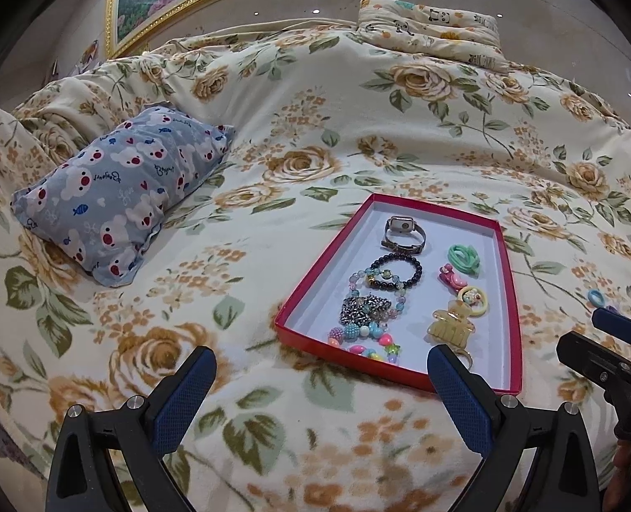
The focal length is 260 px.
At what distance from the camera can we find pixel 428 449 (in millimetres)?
121

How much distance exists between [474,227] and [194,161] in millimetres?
632

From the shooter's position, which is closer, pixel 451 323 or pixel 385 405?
pixel 385 405

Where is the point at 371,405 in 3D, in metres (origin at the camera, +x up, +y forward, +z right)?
(-0.108, 0.160, 0.040)

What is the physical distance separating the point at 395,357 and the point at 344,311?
68 millimetres

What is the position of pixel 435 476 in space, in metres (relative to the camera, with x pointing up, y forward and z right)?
(-0.137, 0.103, 0.076)

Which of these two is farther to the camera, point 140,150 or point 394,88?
point 394,88

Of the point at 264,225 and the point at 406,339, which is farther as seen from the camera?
the point at 264,225

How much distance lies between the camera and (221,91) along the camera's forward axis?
631 mm

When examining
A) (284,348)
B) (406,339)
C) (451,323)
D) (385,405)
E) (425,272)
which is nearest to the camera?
(385,405)

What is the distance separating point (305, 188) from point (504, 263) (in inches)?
16.45

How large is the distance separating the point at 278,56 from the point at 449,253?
2.191ft

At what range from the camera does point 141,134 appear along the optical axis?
446 millimetres

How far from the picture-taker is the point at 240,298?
12.04 inches

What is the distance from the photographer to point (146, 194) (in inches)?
16.86

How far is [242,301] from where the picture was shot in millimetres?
301

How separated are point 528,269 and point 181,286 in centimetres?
50.0

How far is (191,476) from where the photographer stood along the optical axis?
138 mm

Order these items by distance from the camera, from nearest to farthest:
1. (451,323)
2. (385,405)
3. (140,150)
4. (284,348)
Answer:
(385,405)
(451,323)
(284,348)
(140,150)

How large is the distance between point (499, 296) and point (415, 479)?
0.730 feet

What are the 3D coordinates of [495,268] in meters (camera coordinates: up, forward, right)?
(-0.013, 0.278, 0.236)

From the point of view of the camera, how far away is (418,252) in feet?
1.032

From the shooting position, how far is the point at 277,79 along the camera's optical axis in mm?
576
